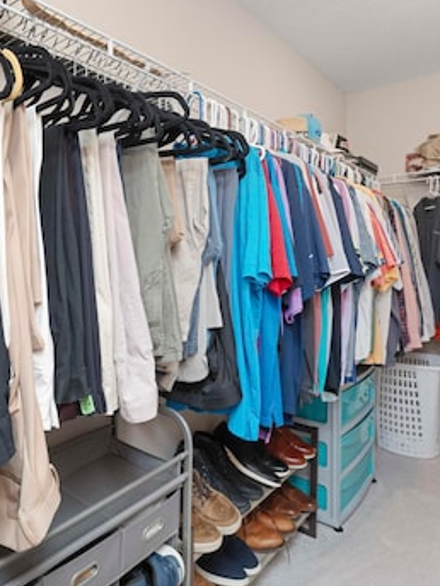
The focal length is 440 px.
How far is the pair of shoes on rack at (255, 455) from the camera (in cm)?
175.7
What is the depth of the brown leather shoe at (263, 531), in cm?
170.3
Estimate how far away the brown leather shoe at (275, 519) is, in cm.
179.9
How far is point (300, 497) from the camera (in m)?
1.937
